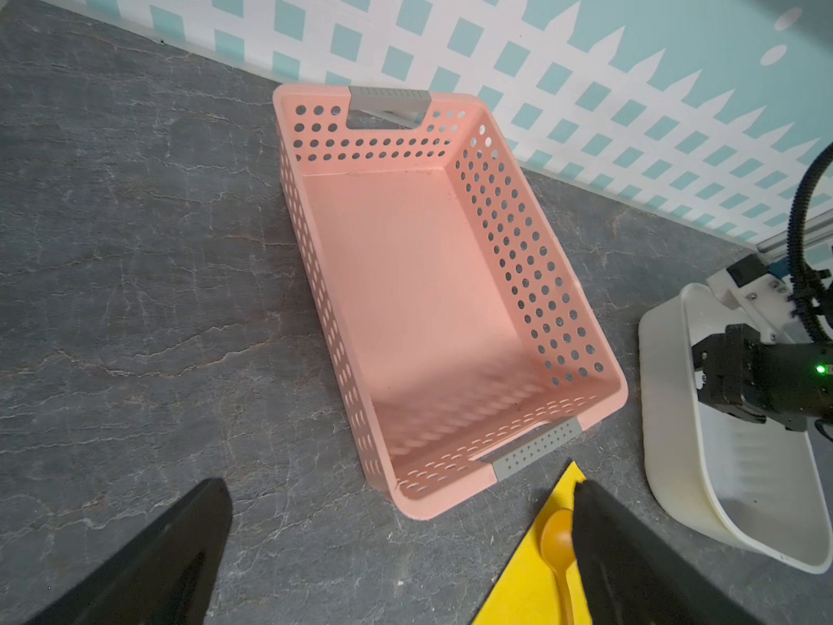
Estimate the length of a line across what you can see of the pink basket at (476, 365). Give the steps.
Real size ≈ 29.8 cm
Edges: (331, 87), (515, 470)
Size in pixels = √((515 - 331)² + (470 - 87)²) = 425 px
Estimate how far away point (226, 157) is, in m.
0.323
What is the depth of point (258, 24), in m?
0.370
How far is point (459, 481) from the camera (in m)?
0.200
